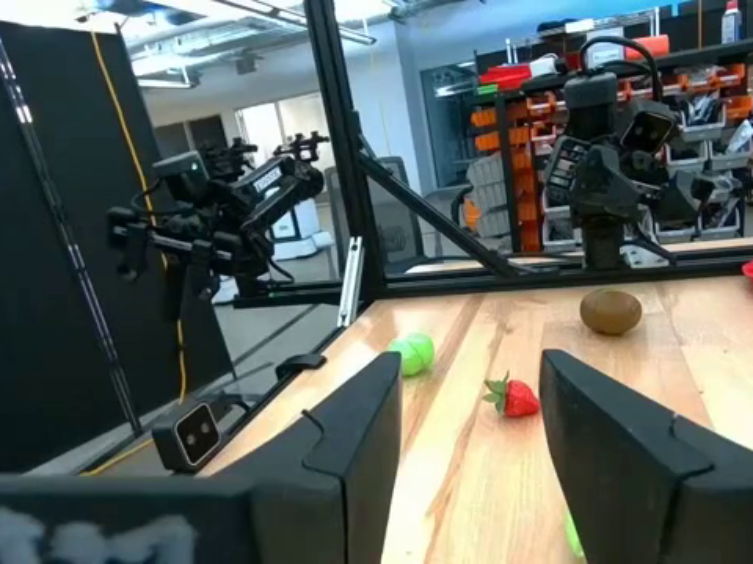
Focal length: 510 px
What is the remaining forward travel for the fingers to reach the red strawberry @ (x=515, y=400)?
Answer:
Still 10.9 inches.
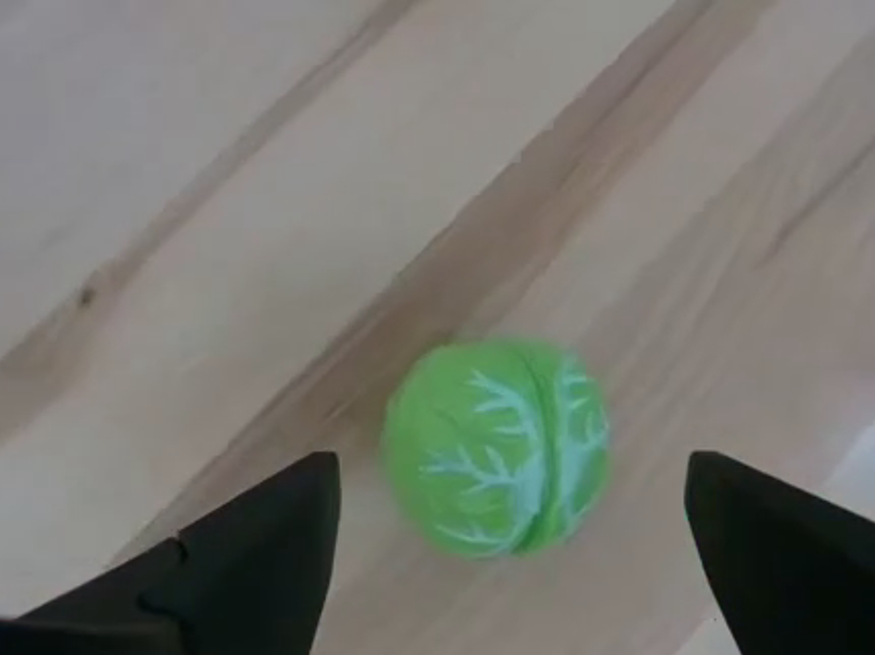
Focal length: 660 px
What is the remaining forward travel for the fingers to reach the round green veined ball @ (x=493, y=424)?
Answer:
Still 1.0 inches.
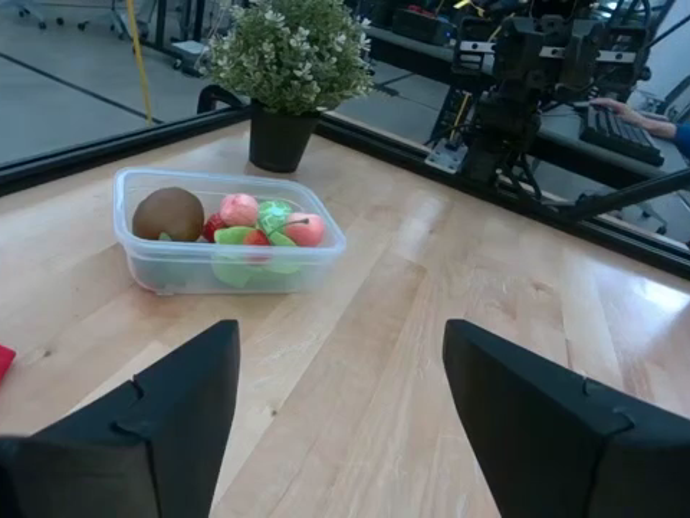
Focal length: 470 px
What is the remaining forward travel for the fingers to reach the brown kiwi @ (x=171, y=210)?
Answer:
Still 10.0 inches.
